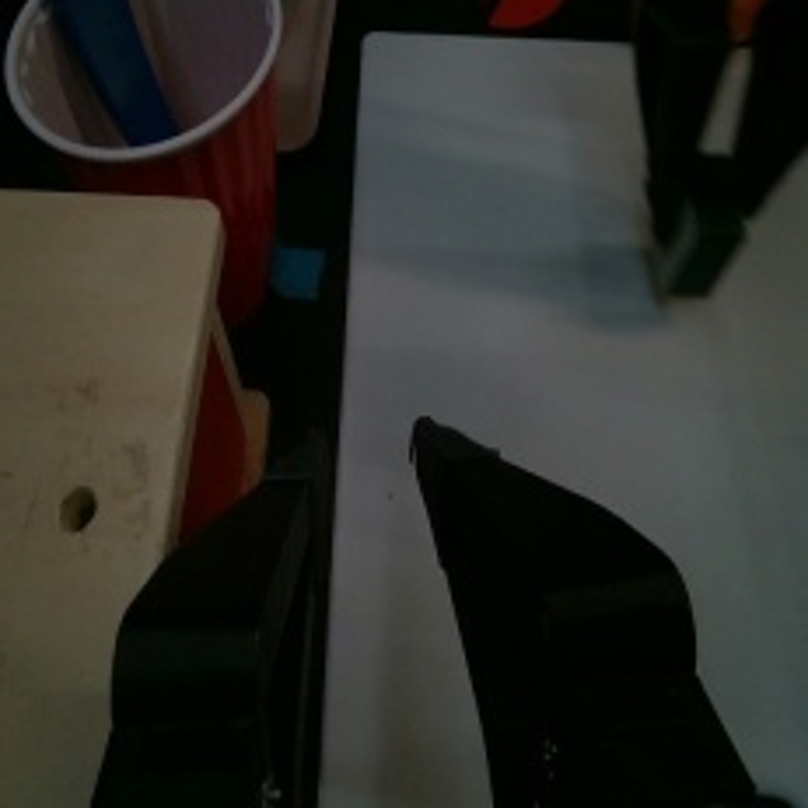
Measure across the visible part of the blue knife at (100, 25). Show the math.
Real size ≈ 2.5 cm
Edge pixels: (63, 39), (132, 15)
Size in pixels = √((132 − 63)² + (39 − 15)²) = 73 px
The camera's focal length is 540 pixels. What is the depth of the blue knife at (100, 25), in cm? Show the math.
Depth = focal length × real size / size in pixels = 540 × 2.5 / 73 = 18.5 cm
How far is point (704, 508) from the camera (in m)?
0.217
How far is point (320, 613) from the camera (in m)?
0.206
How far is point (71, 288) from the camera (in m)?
0.144
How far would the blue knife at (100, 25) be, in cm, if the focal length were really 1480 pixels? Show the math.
Depth = focal length × real size / size in pixels = 1480 × 2.5 / 73 = 50.7 cm
